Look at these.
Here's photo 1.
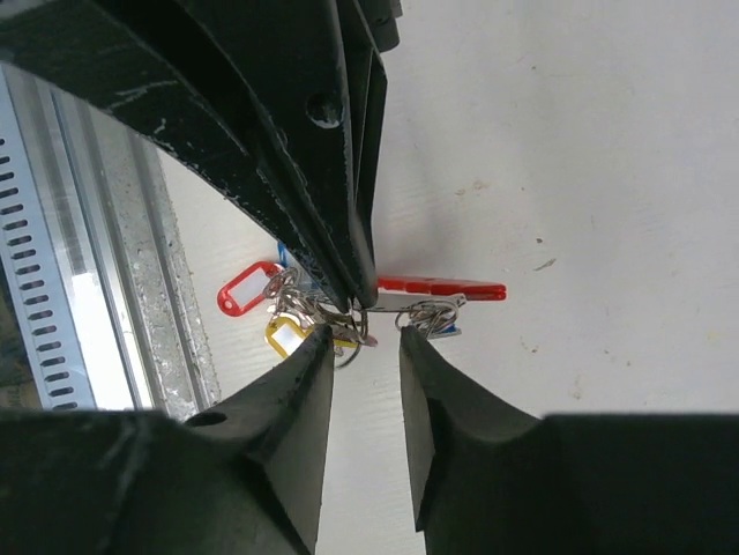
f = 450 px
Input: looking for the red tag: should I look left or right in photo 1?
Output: left
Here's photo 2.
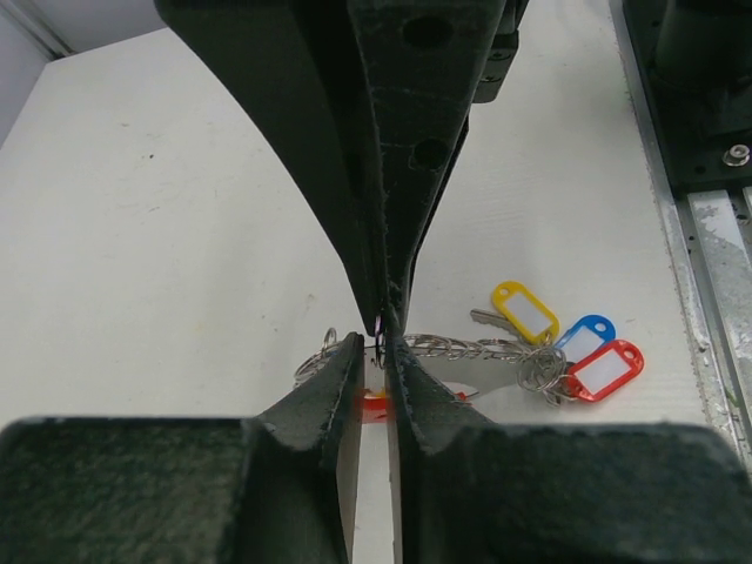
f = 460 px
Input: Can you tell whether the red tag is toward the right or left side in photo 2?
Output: right
